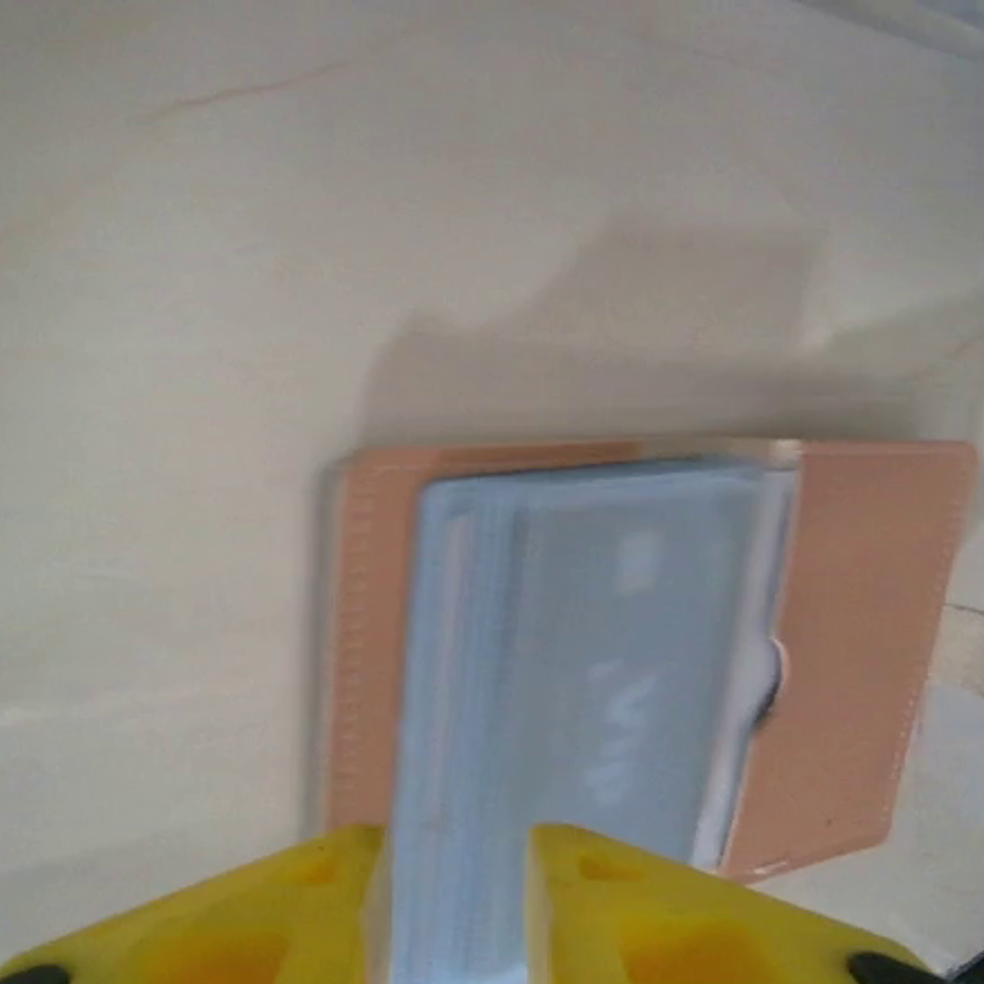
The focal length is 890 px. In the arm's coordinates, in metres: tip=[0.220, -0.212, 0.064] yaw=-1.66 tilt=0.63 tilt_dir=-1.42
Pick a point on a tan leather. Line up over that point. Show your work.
Tan leather: at (879, 512)
Going straight down, the gripper lands at: (270, 698)
Offset right in the image ≈ 0.138 m
Offset up in the image ≈ 0.006 m
Image right, in the arm's axes = (cos(yaw), sin(yaw)) = (cos(-1.66), sin(-1.66)) = (-0.089, -0.996)
Image up, in the arm's axes = (-sin(yaw), cos(yaw)) = (0.996, -0.089)
Move = offset right × image right + offset up × image up = 0.138 × (-0.089, -0.996) + 0.006 × (0.996, -0.089) = (-0.006, -0.138) m
Target = tip + move = (0.220, -0.212) + (-0.006, -0.138) = (0.214, -0.350) m
Length of the move = √((-0.006)² + (-0.138)²) = 0.138 m
Already lined up (within 0.02 m)? 0.138 ≥ 0.02, so no
